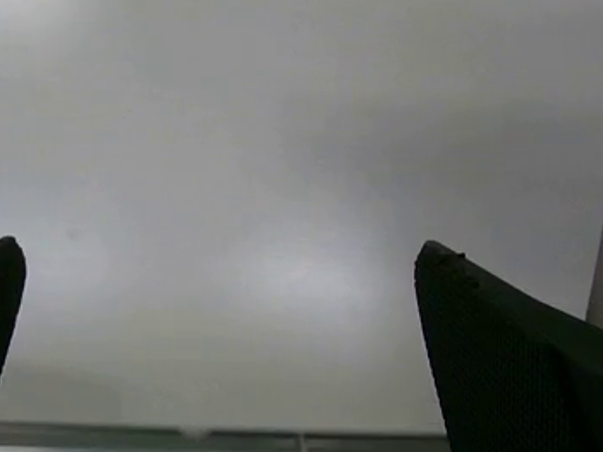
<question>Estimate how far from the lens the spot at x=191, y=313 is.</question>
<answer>0.392 m</answer>
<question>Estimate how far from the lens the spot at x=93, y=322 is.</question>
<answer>0.386 m</answer>
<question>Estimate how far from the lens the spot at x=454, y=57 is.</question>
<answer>0.366 m</answer>
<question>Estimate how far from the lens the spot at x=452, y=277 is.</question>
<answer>0.126 m</answer>
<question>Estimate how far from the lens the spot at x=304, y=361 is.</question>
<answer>0.410 m</answer>
